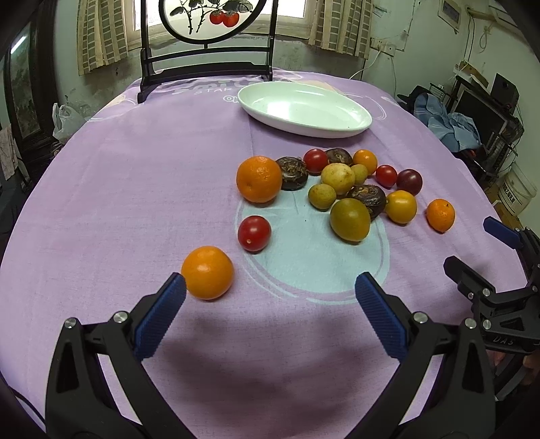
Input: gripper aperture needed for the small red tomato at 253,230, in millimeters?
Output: 26 millimeters.
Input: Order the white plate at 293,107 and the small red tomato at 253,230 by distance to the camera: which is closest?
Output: The small red tomato.
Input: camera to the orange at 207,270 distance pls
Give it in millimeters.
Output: 127 millimeters.
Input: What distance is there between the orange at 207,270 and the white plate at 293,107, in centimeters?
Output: 35.9 centimeters.
